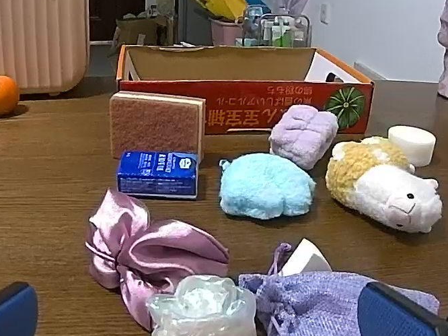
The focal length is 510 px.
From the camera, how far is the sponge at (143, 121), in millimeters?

525 mm.

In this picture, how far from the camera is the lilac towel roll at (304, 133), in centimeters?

52.6 cm.

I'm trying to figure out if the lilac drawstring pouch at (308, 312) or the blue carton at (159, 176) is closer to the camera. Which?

The lilac drawstring pouch.

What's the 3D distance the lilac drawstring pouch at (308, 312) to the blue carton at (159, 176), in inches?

8.4 in.

